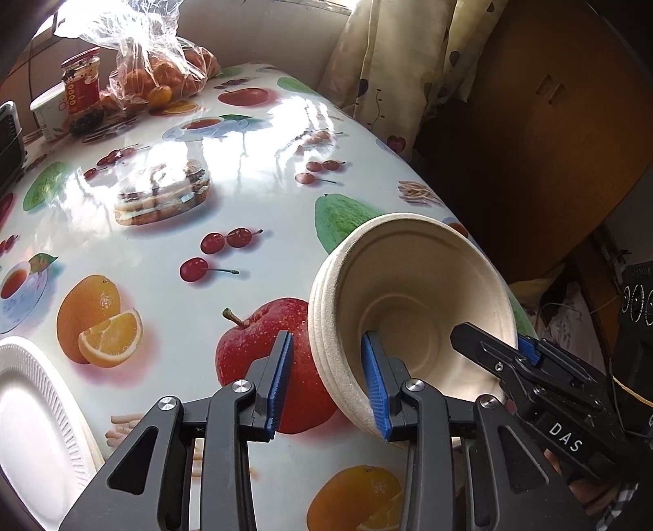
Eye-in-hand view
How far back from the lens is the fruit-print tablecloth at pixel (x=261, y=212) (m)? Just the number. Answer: 0.199
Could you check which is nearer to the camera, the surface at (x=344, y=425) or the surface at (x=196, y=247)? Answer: surface at (x=344, y=425)
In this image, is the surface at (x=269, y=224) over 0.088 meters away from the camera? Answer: Yes.
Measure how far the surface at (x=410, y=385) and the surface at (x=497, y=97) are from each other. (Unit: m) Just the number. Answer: 0.974
